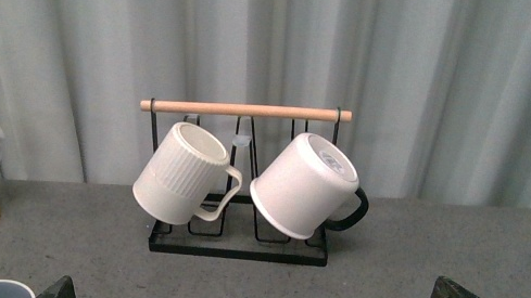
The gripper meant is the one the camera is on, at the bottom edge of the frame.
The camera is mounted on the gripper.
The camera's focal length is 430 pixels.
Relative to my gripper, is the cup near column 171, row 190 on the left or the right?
Left, judging by the image.

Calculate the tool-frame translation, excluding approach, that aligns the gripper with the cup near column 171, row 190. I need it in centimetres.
Move 5.2 centimetres left and 17.4 centimetres down.

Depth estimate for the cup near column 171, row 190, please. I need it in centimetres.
Its depth is about 48.6 centimetres.

